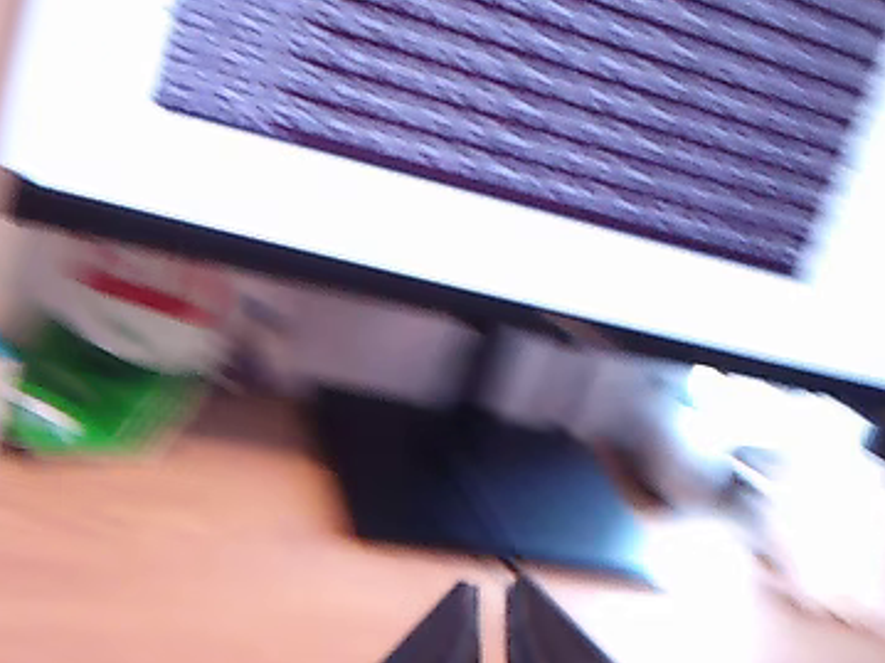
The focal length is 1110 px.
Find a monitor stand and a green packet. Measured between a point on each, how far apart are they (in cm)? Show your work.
Monitor stand: pixel (454, 479), depth ≈ 57.1 cm
Green packet: pixel (82, 400), depth ≈ 51.2 cm
Gap across the image ≈ 17.5 cm
Depth gap = 57.1 − 51.2 = 5.9 cm
Distance = √(gap across the image² + depth gap²) = √(17.5² + 5.9²) = 18.5 cm
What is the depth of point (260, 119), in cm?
48.0
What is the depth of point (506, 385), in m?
0.682
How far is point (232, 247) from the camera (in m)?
0.498
